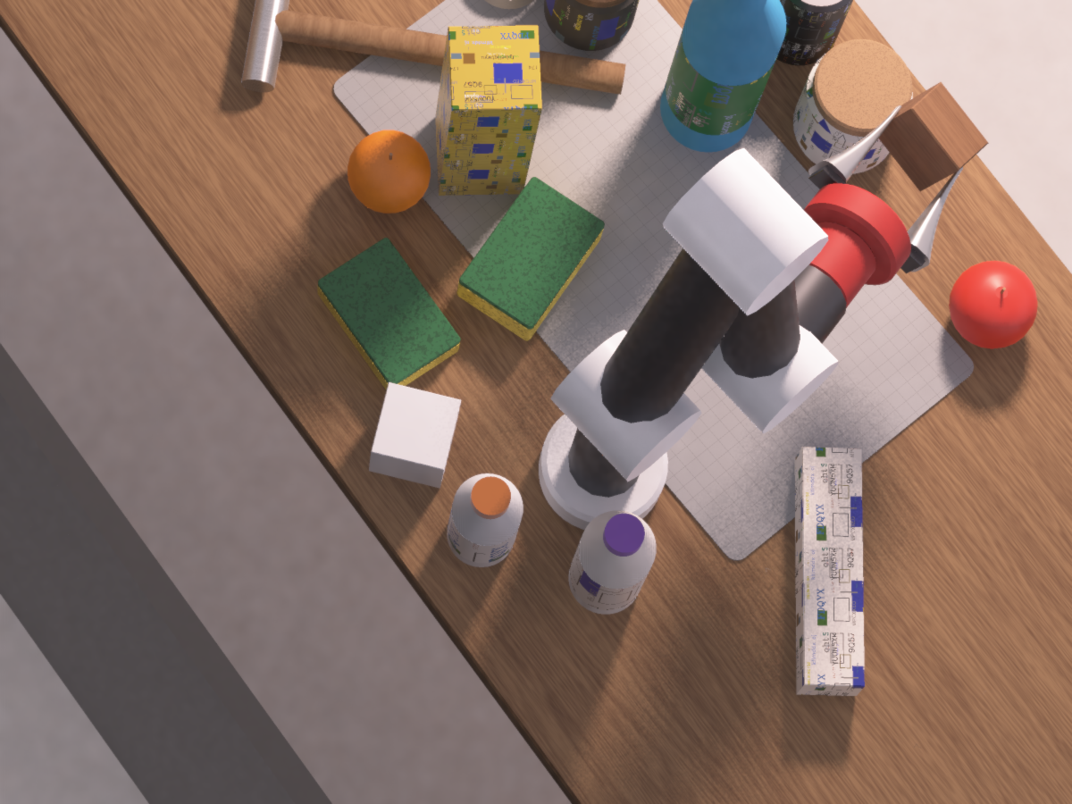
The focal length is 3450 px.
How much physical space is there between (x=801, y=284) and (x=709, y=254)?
0.221m

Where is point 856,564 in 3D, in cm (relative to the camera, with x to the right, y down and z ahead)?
(24.8, 12.6, 267.4)

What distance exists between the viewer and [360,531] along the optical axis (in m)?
3.528

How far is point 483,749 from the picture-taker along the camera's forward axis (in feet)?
11.407

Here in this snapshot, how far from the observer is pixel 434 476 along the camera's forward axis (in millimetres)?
2678

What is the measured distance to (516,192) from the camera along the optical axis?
2.772m

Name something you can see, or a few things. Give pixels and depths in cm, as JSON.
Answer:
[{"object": "block", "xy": [414, 435], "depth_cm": 265.8}]

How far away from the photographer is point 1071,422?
9.067 ft

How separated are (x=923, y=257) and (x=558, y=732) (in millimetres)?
464

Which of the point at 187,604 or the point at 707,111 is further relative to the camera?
the point at 707,111

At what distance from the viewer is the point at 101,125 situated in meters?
2.768

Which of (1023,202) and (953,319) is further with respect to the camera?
(1023,202)

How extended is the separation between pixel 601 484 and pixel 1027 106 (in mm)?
1232

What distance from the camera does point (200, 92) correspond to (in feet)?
9.128

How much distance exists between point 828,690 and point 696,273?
18.84 inches

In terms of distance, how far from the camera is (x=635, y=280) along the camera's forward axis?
9.071 feet

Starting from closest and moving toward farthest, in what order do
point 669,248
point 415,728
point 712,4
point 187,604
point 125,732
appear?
point 187,604 → point 712,4 → point 669,248 → point 125,732 → point 415,728

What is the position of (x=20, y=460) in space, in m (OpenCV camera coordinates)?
(-0.373, 0.042, 2.498)
